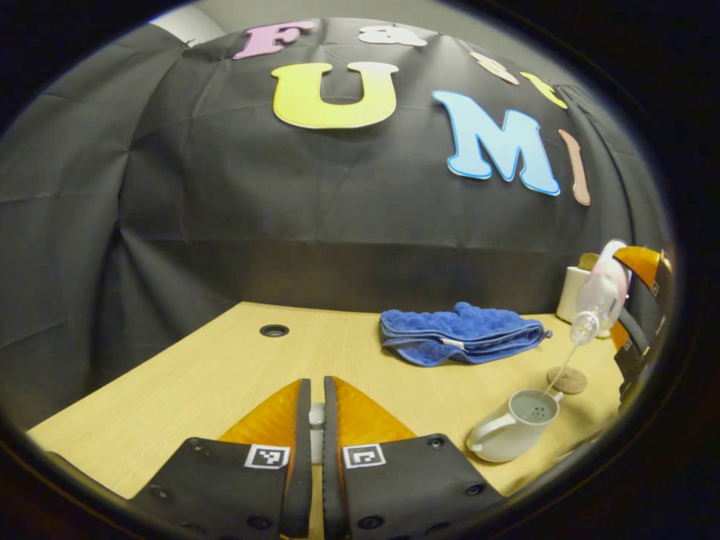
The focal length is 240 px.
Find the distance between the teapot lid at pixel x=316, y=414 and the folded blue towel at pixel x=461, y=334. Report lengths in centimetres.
39.6 cm
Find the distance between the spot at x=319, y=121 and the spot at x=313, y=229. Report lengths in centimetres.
31.8 cm
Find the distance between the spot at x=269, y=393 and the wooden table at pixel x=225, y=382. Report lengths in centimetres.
6.7 cm
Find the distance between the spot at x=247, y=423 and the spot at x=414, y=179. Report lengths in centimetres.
58.2 cm
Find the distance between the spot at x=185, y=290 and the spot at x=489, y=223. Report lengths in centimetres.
85.9 cm
